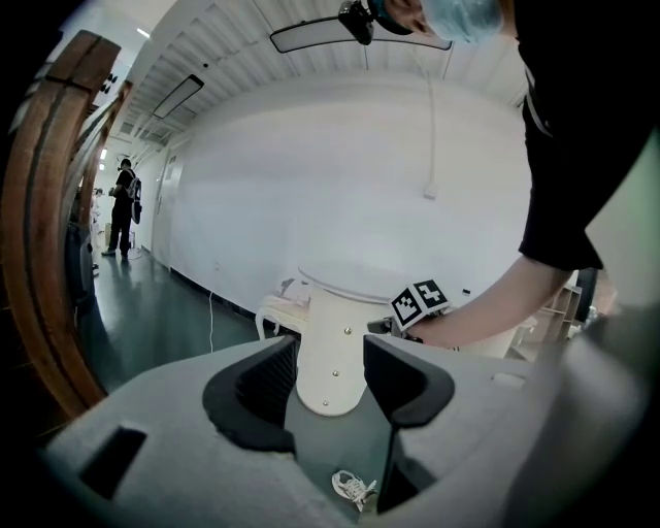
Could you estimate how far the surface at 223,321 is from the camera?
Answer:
46.1 inches
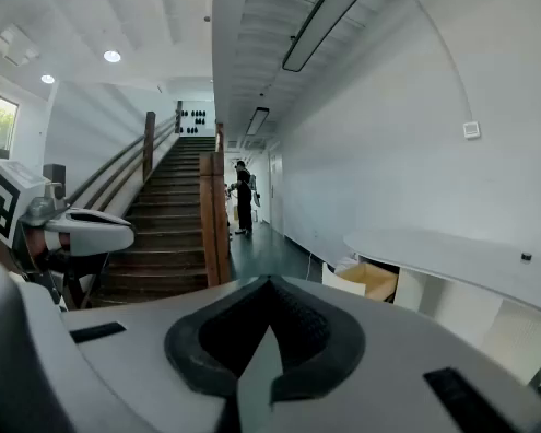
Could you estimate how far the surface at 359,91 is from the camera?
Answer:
47.1 inches
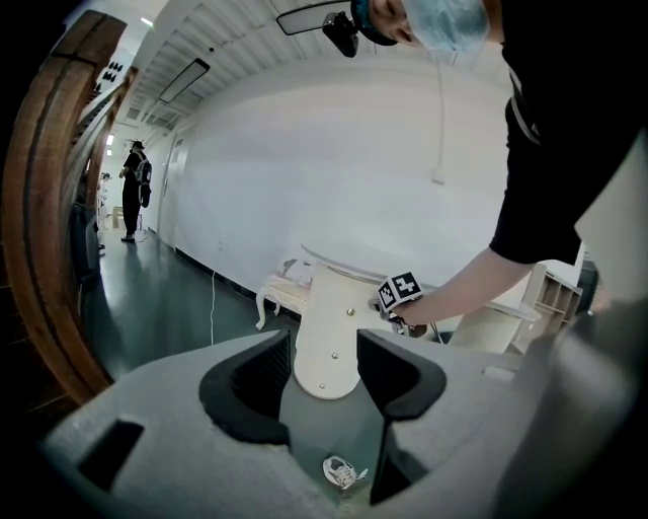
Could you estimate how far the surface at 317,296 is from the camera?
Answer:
22.8 inches
